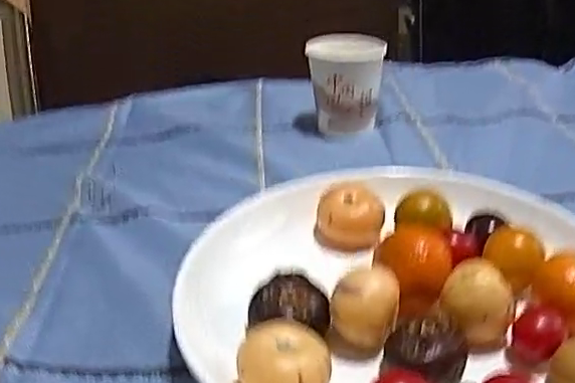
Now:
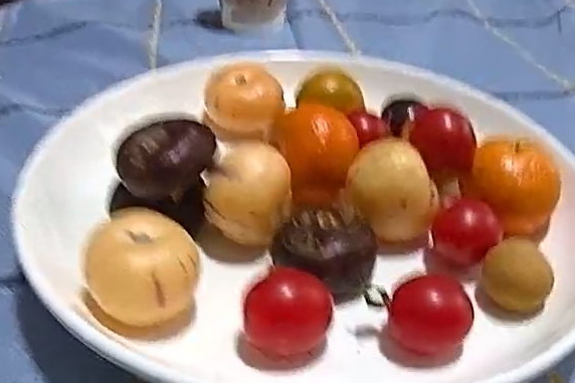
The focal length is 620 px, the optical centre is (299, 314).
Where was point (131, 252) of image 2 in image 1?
[279, 357]
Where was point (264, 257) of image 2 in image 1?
[378, 357]
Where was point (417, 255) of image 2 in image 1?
[499, 355]
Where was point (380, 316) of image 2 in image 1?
out of view
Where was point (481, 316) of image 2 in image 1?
out of view
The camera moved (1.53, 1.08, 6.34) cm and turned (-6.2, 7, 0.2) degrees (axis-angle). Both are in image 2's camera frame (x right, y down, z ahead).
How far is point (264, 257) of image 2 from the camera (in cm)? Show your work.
Match in image 1: (378, 357)
Lens distortion: small
Without the rotation = (378, 357) rotated by (6.2, -7, -0.2) degrees = (302, 290)
Disparity in x = 302 - 264 = 38 px
Pixels from centre = 302 - 299 = 3 px
Depth = (focal length * move right - pixels from centre * move ahead) / disparity = (620 * 1.53 - 3 * 6.34) / 38 = (948.6 - 19.02) / 38 = 929.58 / 38 = 24.5 cm
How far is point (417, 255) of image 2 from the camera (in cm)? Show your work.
Match in image 1: (499, 355)
Lens distortion: too large to triangulate
Depth by eye ≈ 25.9 cm
